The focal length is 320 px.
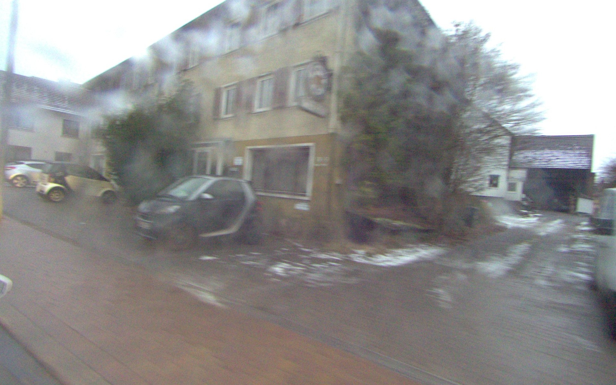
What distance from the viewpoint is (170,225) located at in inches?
237

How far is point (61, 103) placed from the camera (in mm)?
28508

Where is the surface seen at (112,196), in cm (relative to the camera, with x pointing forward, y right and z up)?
(1367, -852, 19)

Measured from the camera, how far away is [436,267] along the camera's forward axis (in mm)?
7087

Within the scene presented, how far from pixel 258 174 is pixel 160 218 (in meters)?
6.23

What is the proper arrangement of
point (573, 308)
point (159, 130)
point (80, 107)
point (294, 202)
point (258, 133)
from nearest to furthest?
point (573, 308) → point (294, 202) → point (258, 133) → point (159, 130) → point (80, 107)

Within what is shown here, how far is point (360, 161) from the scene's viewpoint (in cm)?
934

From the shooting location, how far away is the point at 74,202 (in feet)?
42.4

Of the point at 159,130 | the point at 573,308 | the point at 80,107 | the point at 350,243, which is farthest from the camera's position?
the point at 80,107

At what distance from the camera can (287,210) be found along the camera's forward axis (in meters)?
9.80

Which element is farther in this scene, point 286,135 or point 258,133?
point 258,133

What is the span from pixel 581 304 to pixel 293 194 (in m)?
7.05

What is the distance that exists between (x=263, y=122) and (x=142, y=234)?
5.84 m

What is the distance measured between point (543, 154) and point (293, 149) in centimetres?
4351

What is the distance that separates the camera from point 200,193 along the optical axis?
6.54m

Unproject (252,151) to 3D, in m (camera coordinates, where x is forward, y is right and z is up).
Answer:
(11.28, -2.04, 1.70)

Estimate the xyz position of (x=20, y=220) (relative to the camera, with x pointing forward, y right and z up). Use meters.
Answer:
(7.92, -7.23, -0.46)

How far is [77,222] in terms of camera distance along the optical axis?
27.7ft

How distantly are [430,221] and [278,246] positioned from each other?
5923 millimetres

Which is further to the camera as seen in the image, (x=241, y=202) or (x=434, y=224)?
(x=434, y=224)

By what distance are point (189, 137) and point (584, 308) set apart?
45.3 feet

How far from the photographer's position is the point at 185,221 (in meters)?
6.35
